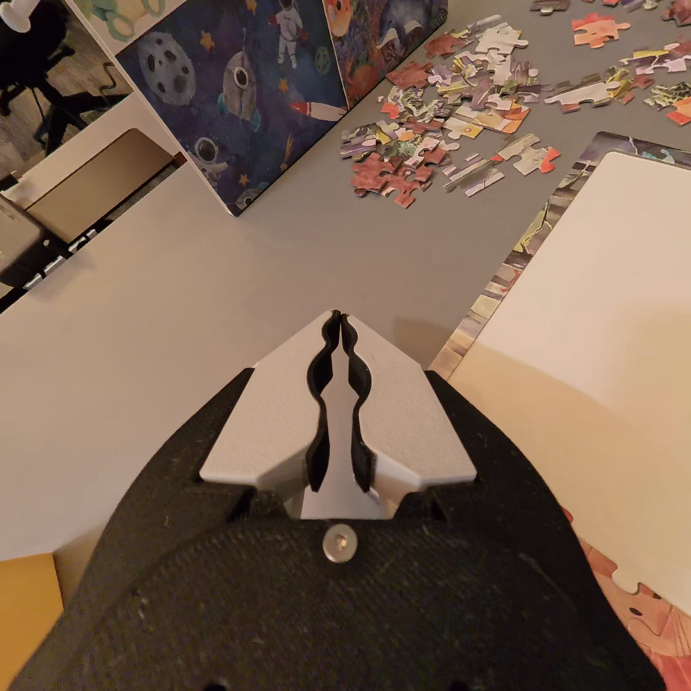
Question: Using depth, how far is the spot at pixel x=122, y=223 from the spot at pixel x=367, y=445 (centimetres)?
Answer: 33.1 cm

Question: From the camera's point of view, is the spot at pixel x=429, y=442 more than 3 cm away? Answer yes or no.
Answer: yes

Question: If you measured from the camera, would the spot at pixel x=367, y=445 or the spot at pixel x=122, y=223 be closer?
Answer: the spot at pixel x=367, y=445

